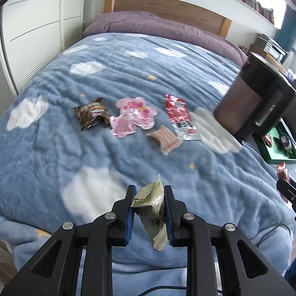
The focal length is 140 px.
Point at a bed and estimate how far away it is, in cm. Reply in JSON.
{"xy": [40, 157], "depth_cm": 23.7}
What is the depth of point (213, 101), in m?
0.42
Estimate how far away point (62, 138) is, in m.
0.26
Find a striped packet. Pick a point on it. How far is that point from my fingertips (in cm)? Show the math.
Where the fingertips would meet: pixel (148, 190), depth ≈ 13.1 cm
Striped packet: pixel (166, 139), depth ≈ 27.9 cm
Forward = object depth − fingertip depth = 27.9 − 13.1 = 14.8 cm
Right of the fingertips ≈ 3.6 cm
Down from the fingertips ≈ -6.4 cm
Straight-line distance = √(forward² + right² + down²) = √(14.8² + 3.6² + (-6.4)²) = 16.5 cm
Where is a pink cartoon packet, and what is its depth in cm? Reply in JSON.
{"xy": [132, 117], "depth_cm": 31.0}
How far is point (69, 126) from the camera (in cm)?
28.1
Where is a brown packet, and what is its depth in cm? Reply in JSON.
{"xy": [91, 114], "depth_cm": 26.8}
